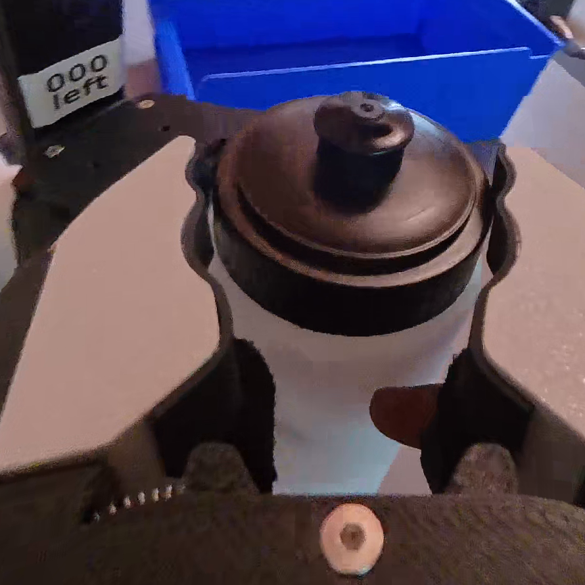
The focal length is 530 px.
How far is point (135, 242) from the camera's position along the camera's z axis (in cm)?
9.5

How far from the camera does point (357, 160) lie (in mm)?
108

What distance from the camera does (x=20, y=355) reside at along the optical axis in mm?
79

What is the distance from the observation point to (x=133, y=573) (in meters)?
0.06

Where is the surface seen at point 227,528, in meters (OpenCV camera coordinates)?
(-0.006, 0.021, 0.058)

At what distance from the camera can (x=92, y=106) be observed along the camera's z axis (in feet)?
0.69

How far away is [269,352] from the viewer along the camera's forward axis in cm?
13.3

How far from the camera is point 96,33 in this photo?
177 mm

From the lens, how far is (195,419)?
7.8 cm

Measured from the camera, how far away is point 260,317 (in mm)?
126
